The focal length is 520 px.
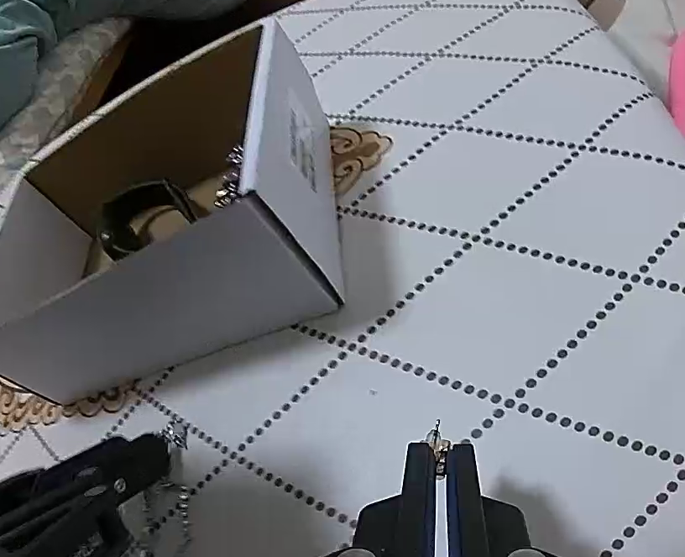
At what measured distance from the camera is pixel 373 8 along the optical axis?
1.090ft

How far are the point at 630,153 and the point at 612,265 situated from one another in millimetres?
56

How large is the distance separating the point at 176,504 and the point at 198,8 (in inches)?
46.63

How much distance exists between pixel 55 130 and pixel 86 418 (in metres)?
0.549

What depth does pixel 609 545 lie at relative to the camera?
0.120 metres

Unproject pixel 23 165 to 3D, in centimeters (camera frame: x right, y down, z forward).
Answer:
(-41.0, -14.9, 55.8)

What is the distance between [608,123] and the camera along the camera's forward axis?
0.198m

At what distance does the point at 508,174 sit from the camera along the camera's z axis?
0.206m

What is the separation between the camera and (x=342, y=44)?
31.7 centimetres

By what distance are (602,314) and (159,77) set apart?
0.743ft

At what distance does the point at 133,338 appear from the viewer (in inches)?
8.01

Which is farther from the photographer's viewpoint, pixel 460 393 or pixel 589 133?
pixel 589 133

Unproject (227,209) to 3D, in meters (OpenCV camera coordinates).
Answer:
(-0.035, -0.021, 0.153)

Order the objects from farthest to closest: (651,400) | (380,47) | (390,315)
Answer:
1. (380,47)
2. (390,315)
3. (651,400)

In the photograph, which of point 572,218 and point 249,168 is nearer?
point 249,168

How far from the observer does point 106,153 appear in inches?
10.40

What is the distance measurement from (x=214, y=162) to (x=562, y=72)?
7.44 inches

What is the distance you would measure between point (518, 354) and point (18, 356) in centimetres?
21.6

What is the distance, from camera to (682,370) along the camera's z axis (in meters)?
0.136

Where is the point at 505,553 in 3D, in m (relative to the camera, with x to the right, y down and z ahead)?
(0.027, 0.047, 0.077)

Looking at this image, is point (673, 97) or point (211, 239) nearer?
point (211, 239)

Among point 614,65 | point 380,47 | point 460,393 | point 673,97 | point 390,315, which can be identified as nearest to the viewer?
point 460,393

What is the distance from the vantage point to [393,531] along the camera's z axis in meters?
0.087
